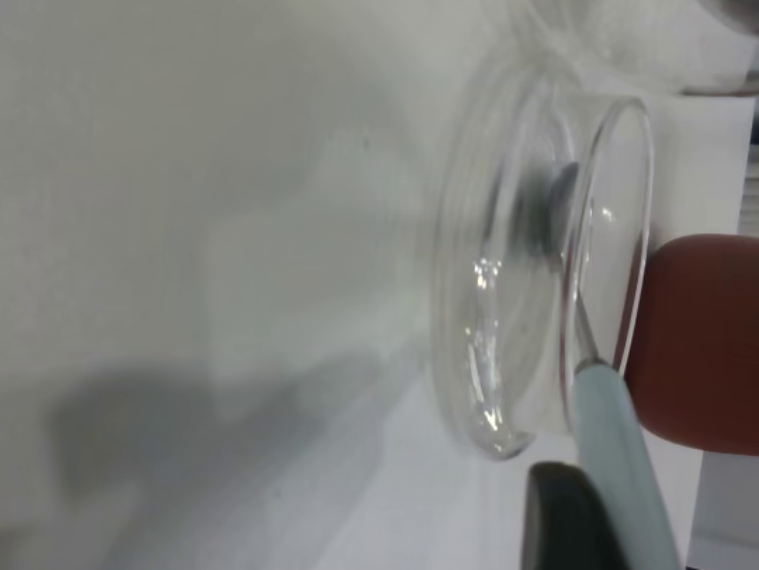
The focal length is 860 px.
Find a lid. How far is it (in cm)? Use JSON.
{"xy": [485, 310], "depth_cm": 19.4}
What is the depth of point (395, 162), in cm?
14.4
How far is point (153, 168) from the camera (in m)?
0.09
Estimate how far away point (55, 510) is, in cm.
8.7
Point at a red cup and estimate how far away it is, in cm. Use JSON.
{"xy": [730, 339], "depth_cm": 33.5}
